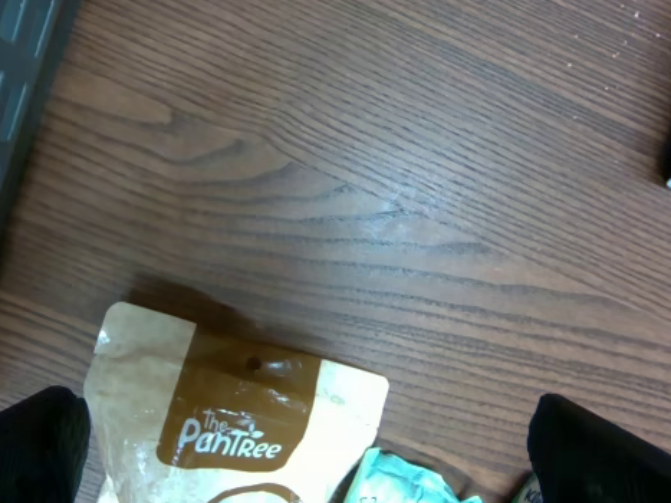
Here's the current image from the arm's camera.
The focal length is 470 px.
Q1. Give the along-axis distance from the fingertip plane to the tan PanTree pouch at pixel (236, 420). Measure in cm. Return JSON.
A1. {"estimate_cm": 9.6}

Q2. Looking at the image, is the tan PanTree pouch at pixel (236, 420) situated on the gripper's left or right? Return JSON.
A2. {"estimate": "left"}

